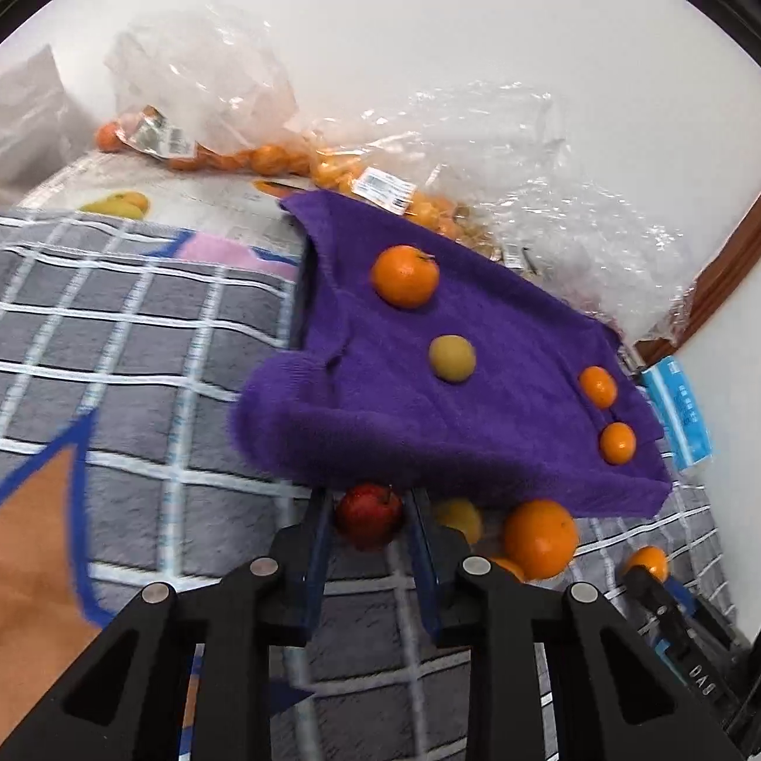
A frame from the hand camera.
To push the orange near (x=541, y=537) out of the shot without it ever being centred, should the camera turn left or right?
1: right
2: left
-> 2
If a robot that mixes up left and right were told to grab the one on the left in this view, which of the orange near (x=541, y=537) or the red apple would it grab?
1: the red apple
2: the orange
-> 2
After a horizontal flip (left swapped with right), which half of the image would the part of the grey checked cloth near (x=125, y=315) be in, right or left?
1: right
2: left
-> 1
